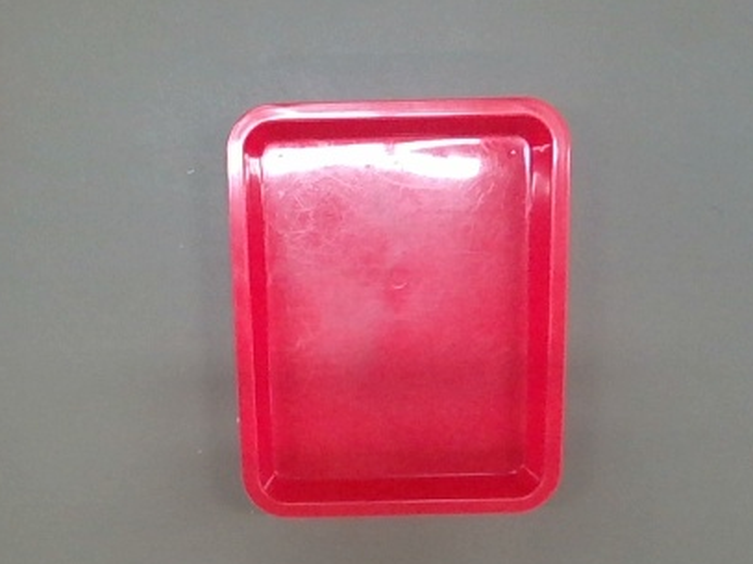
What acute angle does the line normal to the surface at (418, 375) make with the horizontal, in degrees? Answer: 90°
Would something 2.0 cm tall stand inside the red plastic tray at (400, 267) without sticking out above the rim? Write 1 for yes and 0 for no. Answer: 1
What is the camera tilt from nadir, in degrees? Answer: 5°
